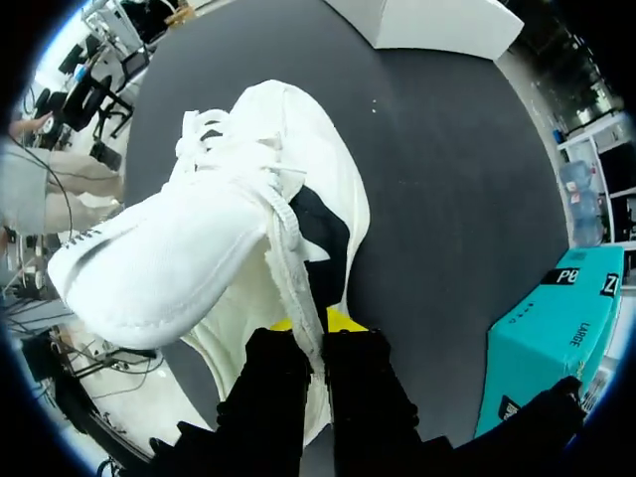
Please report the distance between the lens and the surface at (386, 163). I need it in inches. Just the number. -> 7.6
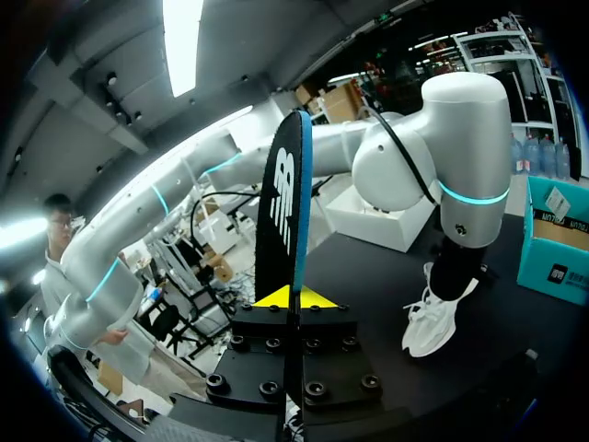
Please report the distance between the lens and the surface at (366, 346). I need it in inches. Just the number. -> 14.7
